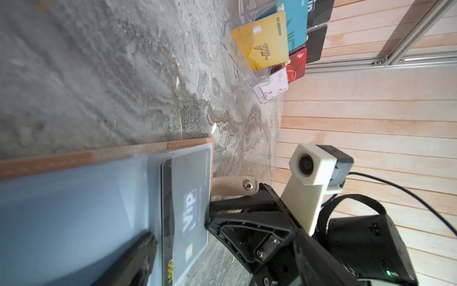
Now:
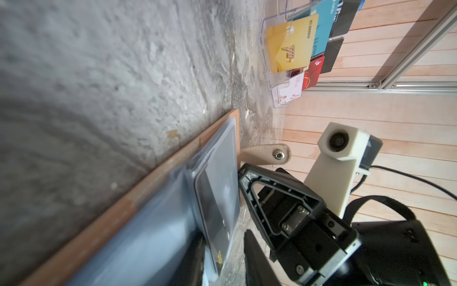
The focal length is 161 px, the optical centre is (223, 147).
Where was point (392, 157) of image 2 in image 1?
[399, 139]
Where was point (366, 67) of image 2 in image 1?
[370, 42]
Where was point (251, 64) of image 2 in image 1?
[212, 76]
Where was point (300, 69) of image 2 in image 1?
[282, 64]
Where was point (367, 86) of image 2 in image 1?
[372, 63]
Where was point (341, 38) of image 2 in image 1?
[324, 26]
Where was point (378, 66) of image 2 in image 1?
[383, 40]
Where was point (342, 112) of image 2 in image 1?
[345, 94]
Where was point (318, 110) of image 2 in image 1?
[318, 93]
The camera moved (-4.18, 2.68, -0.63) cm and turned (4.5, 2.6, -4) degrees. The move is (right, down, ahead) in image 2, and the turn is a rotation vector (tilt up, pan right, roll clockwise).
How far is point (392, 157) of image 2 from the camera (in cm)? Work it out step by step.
Same point in image 1: (399, 139)
Lens distortion: small
Without the rotation = (399, 139) rotated by (-4.5, -2.6, 4) degrees = (384, 163)
Disparity in x = 384 - 392 = -8 px, too small to triangulate
Estimated depth ≈ 66.4 cm
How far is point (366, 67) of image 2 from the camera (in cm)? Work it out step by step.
Same point in image 1: (370, 42)
Lens distortion: small, but non-square pixels can throw off triangulation
Estimated depth ≈ 63.9 cm
